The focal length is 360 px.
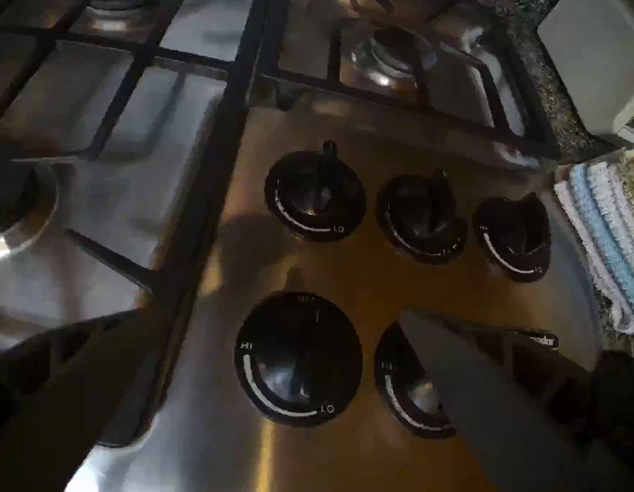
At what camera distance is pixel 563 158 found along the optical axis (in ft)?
1.137

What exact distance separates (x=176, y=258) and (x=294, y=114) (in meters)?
0.144

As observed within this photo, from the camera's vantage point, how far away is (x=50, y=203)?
7.79 inches

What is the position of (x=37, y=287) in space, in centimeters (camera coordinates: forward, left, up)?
(18.1, 16.3, -2.7)

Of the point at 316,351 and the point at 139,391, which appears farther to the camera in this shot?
the point at 316,351

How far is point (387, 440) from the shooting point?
0.182m

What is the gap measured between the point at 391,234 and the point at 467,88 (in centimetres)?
19.8

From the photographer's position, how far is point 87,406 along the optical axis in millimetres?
73

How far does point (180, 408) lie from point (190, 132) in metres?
0.186

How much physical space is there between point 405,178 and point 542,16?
0.429 metres

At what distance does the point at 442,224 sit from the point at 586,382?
16.8 centimetres

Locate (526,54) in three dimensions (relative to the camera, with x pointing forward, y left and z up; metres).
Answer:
(0.425, -0.280, 0.247)

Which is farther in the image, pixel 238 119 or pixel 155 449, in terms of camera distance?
pixel 238 119

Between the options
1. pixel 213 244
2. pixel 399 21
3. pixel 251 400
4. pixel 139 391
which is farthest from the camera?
pixel 399 21

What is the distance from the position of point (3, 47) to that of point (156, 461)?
294 mm

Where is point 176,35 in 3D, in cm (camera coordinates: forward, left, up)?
(27.2, 12.0, 18.2)

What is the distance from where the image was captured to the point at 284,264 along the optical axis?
206mm

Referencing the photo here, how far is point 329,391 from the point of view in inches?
7.02

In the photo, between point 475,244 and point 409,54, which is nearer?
point 475,244

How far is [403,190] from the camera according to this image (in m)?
0.243

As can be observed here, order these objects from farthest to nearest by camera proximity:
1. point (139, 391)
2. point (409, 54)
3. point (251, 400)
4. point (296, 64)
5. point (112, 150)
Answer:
point (409, 54) → point (296, 64) → point (112, 150) → point (251, 400) → point (139, 391)

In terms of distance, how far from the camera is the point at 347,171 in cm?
23.9

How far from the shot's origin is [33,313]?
6.88 inches
